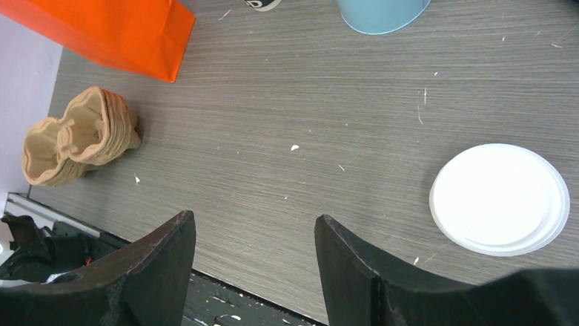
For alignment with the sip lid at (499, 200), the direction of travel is right.
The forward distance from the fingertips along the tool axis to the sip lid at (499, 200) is 7.4 cm.
